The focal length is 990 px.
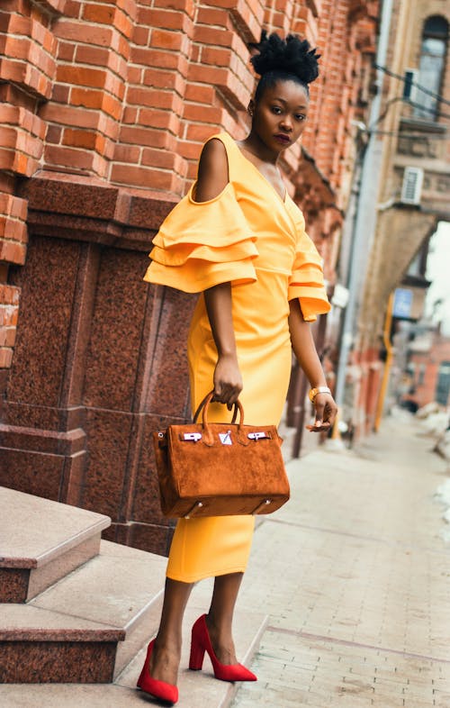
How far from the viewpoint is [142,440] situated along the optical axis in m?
5.03

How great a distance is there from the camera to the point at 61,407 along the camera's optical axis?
191 inches

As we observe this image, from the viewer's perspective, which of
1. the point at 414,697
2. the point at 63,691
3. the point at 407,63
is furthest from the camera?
the point at 407,63

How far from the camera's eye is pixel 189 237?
10.0 ft

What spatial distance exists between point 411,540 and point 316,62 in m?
4.97

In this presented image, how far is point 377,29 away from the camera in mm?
16953

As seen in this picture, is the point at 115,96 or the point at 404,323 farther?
the point at 404,323

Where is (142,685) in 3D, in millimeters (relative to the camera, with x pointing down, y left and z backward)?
(1056, 263, -3148)

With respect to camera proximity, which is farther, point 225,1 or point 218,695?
point 225,1

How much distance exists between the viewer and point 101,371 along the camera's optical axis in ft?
16.5

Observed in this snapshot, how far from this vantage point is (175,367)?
509 centimetres

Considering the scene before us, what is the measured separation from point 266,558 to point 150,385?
161cm

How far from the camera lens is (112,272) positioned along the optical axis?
5.05 metres

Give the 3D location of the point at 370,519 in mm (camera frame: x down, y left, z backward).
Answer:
(1389, -1222, -8297)

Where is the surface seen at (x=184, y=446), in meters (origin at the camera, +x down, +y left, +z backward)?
(0.27, 0.12, -2.91)

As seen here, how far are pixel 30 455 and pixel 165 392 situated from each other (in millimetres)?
763

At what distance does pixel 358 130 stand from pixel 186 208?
1513 cm

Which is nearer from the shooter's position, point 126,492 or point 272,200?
point 272,200

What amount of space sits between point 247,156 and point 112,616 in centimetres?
166

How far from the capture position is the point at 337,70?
44.8ft

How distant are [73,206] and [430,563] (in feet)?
11.7

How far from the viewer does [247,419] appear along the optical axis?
10.5ft

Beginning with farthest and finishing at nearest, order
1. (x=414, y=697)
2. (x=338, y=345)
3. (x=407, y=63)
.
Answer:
(x=407, y=63) → (x=338, y=345) → (x=414, y=697)
